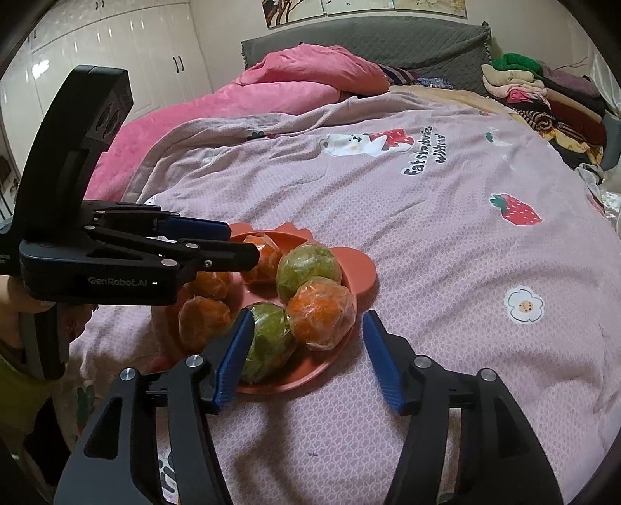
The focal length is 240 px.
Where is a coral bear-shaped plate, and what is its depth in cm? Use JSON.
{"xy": [361, 268], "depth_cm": 16.3}
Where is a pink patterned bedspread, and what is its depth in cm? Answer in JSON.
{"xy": [446, 233], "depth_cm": 18.0}
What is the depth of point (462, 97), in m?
0.791
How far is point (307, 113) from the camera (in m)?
0.439
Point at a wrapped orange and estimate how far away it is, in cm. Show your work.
Location: (322, 312)
Edges: (298, 342), (343, 286)
Size in the image = sqrt((343 - 298)^2 + (342 - 286)^2) = 72 px
Actual size ≈ 3.9 cm
Distance from the camera = focal length * actual size / size in the image = 240 * 3.9 / 72 = 13.0 cm
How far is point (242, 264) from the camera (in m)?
0.145
